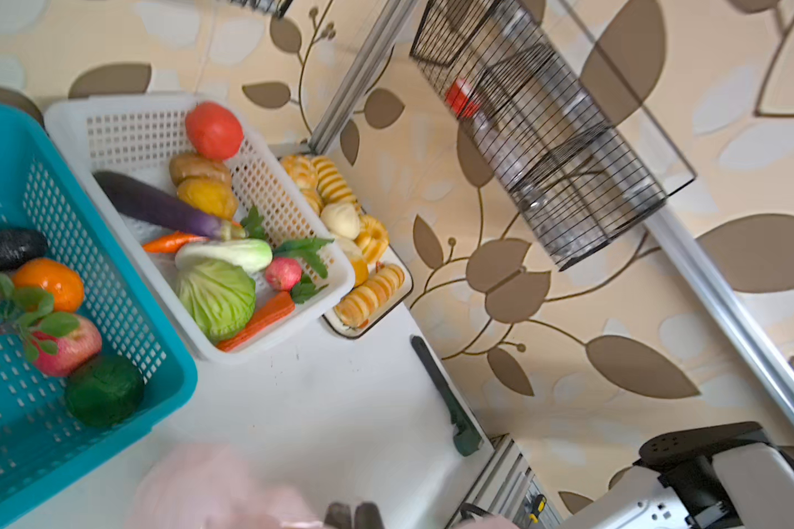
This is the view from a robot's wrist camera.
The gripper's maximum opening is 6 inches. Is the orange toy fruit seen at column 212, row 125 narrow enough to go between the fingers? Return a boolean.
true
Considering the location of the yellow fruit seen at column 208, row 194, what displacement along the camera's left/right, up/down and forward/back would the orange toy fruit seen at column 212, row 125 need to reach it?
left by 0.2 inches / down by 3.6 inches / forward by 0.1 inches
